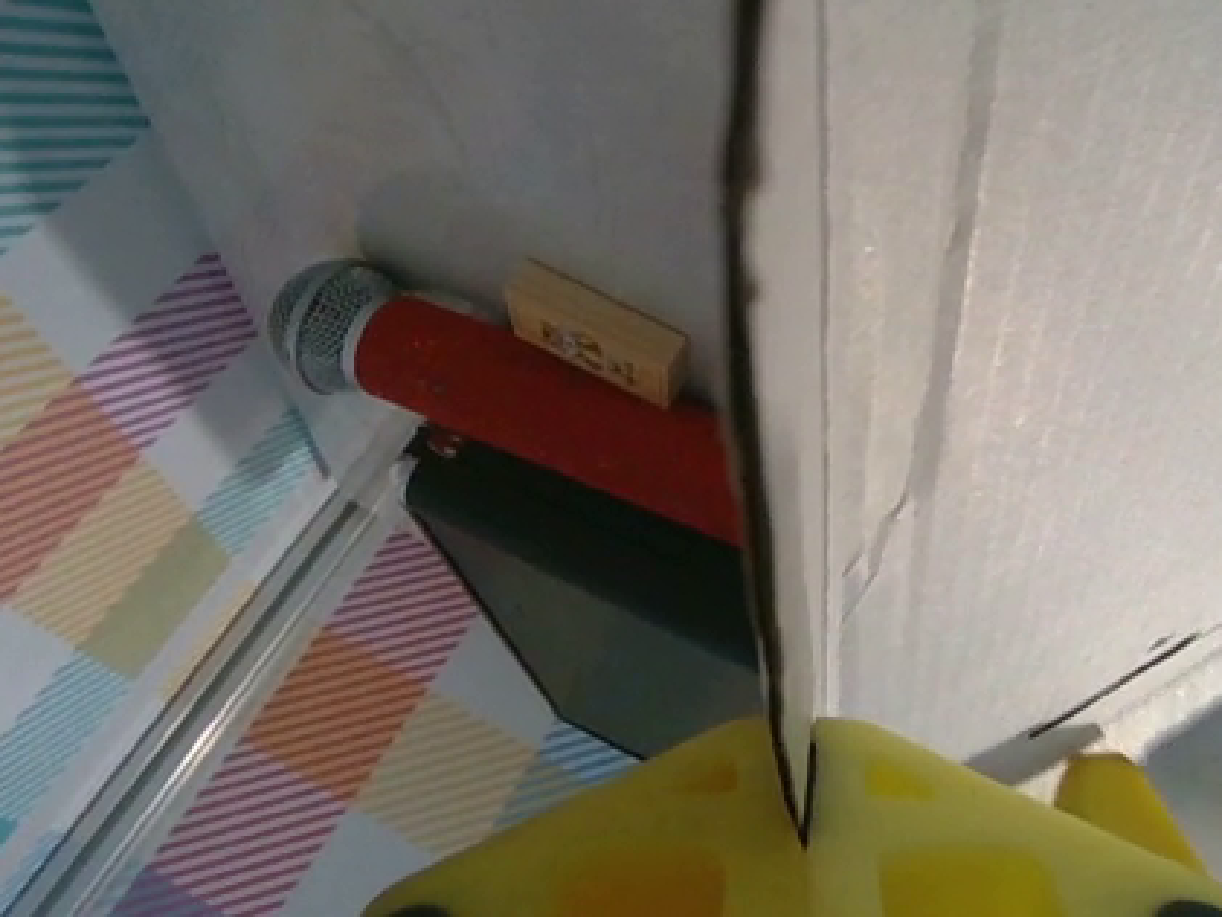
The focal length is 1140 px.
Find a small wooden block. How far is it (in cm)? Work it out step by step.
Pixel: (593, 332)
Opposite edges: (505, 286), (687, 377)
Size in the image = √((687 - 505)² + (377 - 286)²) = 203 px
True size ≈ 6.5 cm
Depth = focal length · true size / size in the image = 1140 · 6.5 / 203 = 36.5 cm
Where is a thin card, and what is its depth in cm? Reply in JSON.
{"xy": [1174, 88], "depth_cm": 14.9}
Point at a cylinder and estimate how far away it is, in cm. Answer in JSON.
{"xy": [535, 393], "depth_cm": 38.7}
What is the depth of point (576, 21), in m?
0.267
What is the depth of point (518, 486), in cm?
40.9
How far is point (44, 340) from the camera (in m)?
0.452
